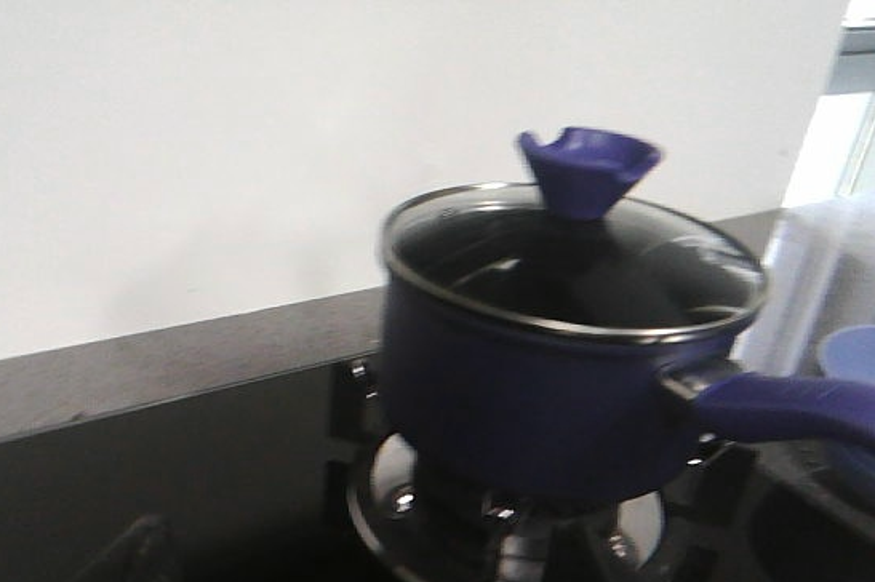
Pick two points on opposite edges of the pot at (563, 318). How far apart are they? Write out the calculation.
Actual size ~ 16.3 cm
Opposite edges: (381, 356), (766, 278)
Size in pixels = sqrt((766 - 381)**2 + (356 - 278)**2) = 393 px
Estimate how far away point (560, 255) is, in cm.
32.7
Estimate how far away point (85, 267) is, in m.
0.520
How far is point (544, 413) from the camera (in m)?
0.312
